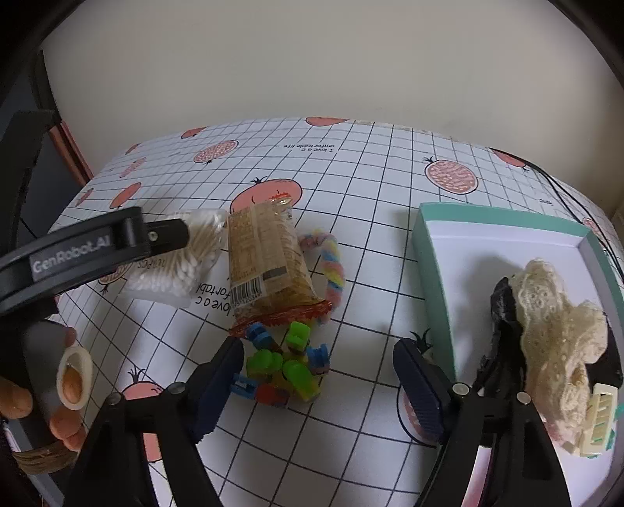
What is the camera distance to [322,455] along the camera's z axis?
0.100m

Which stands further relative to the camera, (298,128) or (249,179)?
(298,128)

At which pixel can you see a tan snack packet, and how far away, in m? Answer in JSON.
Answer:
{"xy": [269, 265], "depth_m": 0.124}

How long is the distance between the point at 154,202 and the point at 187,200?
6.6cm

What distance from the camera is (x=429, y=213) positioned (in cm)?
15.2

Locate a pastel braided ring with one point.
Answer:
(332, 265)

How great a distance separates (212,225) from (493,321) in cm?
20.0

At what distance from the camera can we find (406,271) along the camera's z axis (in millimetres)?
157

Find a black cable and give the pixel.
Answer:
(567,199)

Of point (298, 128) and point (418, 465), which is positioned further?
point (298, 128)

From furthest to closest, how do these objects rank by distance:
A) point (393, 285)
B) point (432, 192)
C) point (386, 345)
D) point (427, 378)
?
point (432, 192)
point (393, 285)
point (386, 345)
point (427, 378)

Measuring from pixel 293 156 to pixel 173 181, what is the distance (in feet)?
0.576

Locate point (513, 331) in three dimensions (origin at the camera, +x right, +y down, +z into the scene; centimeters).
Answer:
(10.2, 2.9, 9.1)

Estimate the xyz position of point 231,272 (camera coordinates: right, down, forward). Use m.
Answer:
(-0.048, -0.002, 0.131)

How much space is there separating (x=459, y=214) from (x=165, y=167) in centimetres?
41.7

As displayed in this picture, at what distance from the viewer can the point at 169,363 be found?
135 mm

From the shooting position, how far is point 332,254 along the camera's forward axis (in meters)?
0.138

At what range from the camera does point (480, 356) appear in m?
0.114

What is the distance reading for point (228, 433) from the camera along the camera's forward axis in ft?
0.357

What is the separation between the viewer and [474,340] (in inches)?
4.75

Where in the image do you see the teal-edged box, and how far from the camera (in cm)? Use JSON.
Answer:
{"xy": [433, 273], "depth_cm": 12.4}

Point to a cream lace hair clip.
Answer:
(554, 351)
